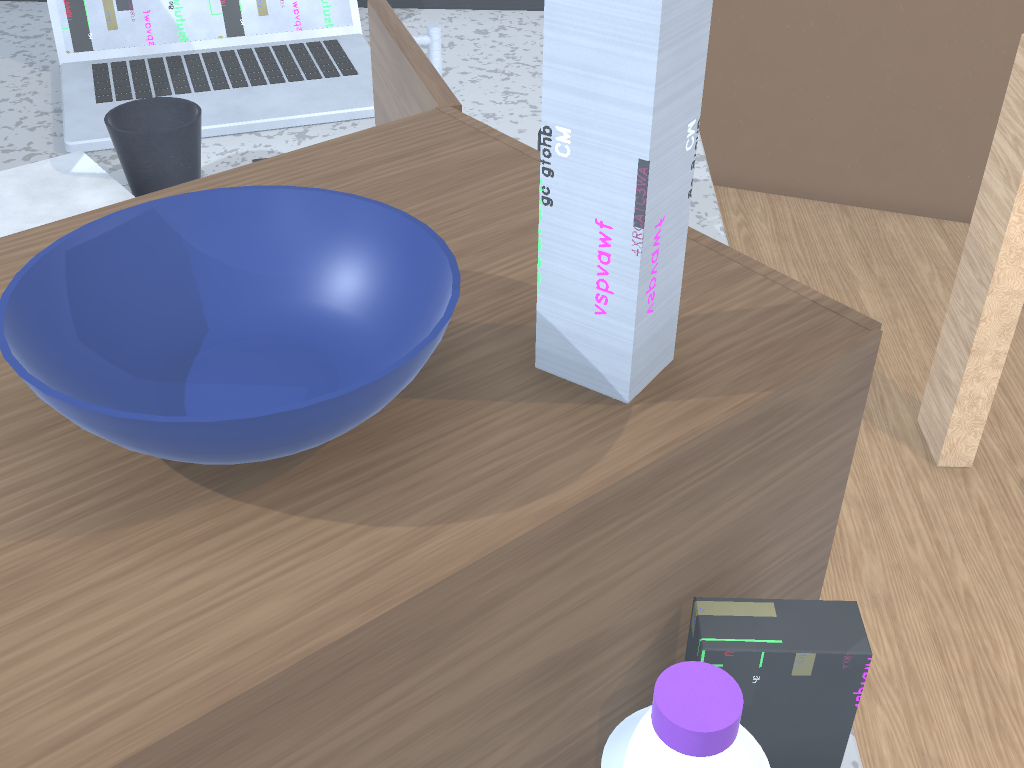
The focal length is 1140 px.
Question: Tell me the distance between the camera and the bowl near (230, 320). Measure in cm.
Answer: About 48.4 centimeters.

Question: Distance of the cup near (158, 149) from the lens (cm)?
Answer: 92.2 centimeters, roughly.

Question: Depth to the box near (788, 671), please. Measure in cm.
Answer: Depth: 47.1 centimeters.

